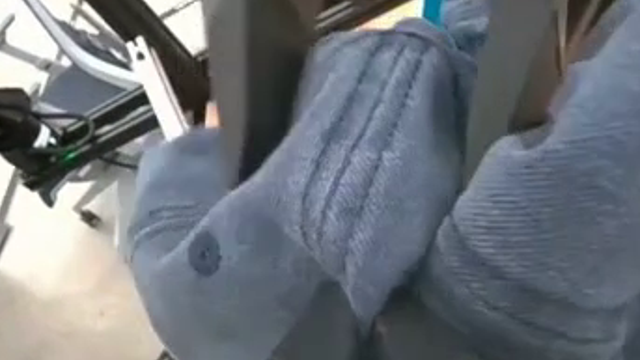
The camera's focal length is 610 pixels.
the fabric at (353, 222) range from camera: 10 cm
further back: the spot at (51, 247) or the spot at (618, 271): the spot at (51, 247)
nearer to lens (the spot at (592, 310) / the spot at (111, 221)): the spot at (592, 310)
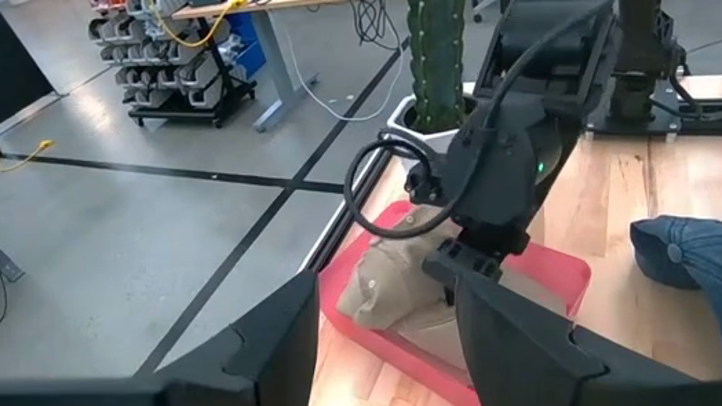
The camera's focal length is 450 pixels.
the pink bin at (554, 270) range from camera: 49 cm
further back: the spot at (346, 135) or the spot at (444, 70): the spot at (346, 135)
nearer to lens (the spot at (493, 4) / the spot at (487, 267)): the spot at (487, 267)
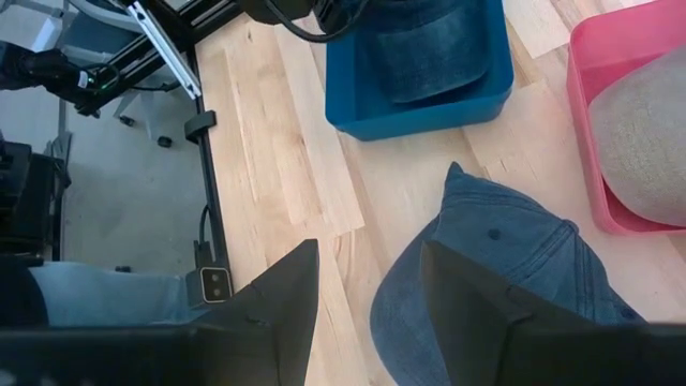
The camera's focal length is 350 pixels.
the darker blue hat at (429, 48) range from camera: 37 cm
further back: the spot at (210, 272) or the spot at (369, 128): the spot at (210, 272)
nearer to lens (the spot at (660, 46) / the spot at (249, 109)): the spot at (660, 46)
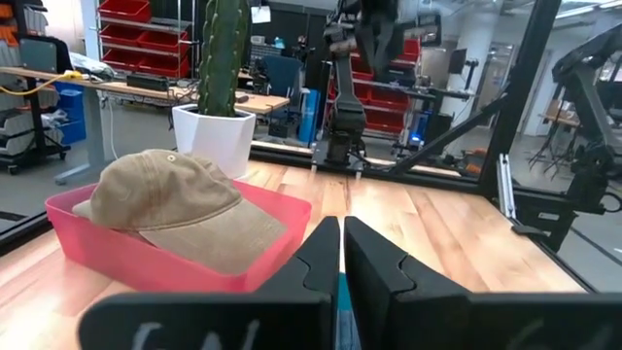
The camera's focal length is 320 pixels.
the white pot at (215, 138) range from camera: 53 cm
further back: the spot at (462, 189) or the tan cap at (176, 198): the spot at (462, 189)
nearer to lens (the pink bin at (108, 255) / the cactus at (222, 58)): the pink bin
